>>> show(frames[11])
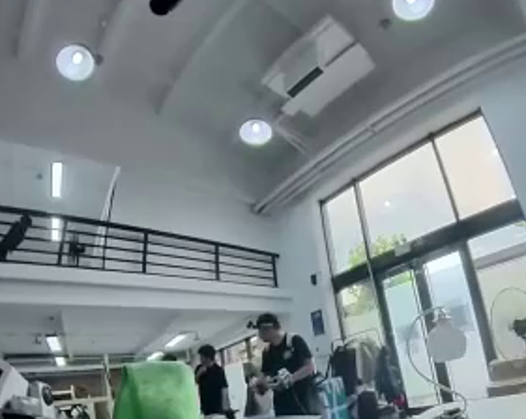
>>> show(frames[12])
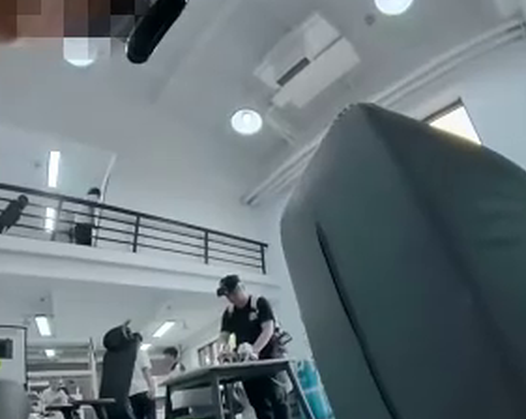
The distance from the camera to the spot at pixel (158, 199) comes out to 5.84 metres.
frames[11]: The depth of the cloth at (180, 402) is 0.24 metres.
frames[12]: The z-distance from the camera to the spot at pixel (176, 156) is 6.44 metres.
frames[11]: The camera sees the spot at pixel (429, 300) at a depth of 3.52 metres.
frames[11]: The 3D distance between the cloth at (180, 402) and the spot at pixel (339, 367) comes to 4.48 metres.
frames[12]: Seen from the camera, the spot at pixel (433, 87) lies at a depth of 4.42 metres.
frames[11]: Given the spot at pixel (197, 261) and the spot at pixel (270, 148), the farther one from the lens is the spot at pixel (270, 148).
